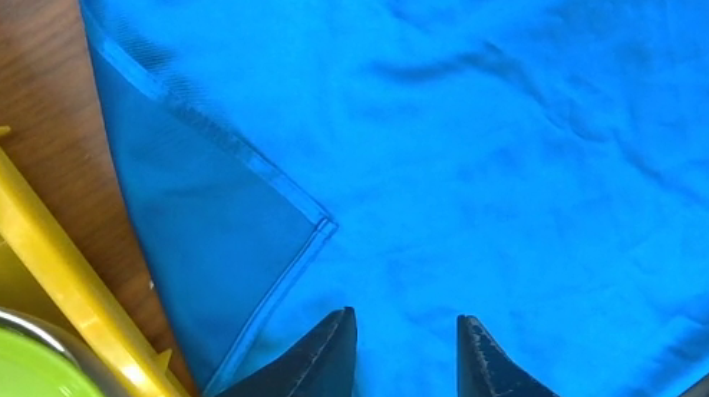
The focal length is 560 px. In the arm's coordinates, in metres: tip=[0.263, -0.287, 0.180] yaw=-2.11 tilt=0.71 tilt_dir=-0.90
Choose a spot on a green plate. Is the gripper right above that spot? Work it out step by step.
Green plate: pixel (22, 384)
Spot straight below the gripper: (326, 221)
Error right in the image: about -0.125 m
Error up in the image: about -0.047 m
Image right, in the arm's axes = (cos(yaw), sin(yaw)) = (cos(-2.11), sin(-2.11)) = (-0.513, -0.858)
Image up, in the arm's axes = (-sin(yaw), cos(yaw)) = (0.858, -0.513)
Move = error right * image right + error up * image up = -0.125 * (-0.513, -0.858) + (-0.047) * (0.858, -0.513) = (0.024, 0.131) m
New position = tip + move = (0.263, -0.287) + (0.024, 0.131) = (0.287, -0.156) m
Length of the move = sqrt(0.024^2 + 0.131^2) = 0.133 m
Lined up (within 0.02 m)? 0.133 >= 0.02, so no
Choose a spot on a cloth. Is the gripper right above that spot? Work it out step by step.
Cloth: pixel (559, 112)
Spot straight below the gripper: (326, 221)
Error right in the image: about 0.139 m
Error up in the image: about 0.060 m
Image right, in the arm's axes = (cos(yaw), sin(yaw)) = (cos(-2.11), sin(-2.11)) = (-0.513, -0.858)
Image up, in the arm's axes = (-sin(yaw), cos(yaw)) = (0.858, -0.513)
Move = error right * image right + error up * image up = 0.139 * (-0.513, -0.858) + 0.060 * (0.858, -0.513) = (-0.020, -0.150) m
New position = tip + move = (0.263, -0.287) + (-0.020, -0.150) = (0.243, -0.437) m
Length of the move = sqrt((-0.020)^2 + (-0.150)^2) = 0.151 m
Lined up (within 0.02 m)? 0.151 >= 0.02, so no
